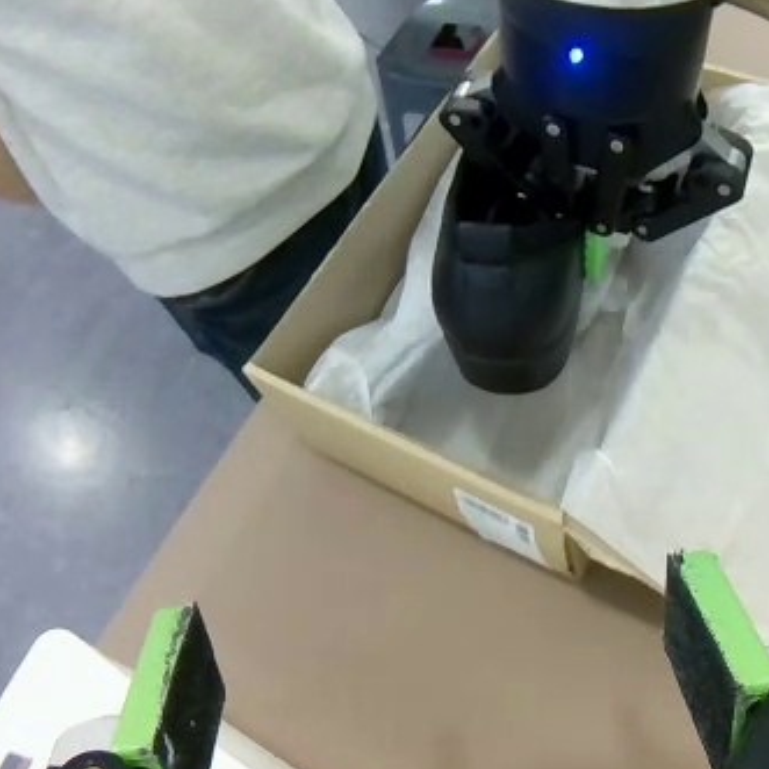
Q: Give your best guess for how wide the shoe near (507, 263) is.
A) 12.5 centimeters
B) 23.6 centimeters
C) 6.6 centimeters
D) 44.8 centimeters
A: C
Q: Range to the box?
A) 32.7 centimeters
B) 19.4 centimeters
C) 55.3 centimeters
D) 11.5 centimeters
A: C
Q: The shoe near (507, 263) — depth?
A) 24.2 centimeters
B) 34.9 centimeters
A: B
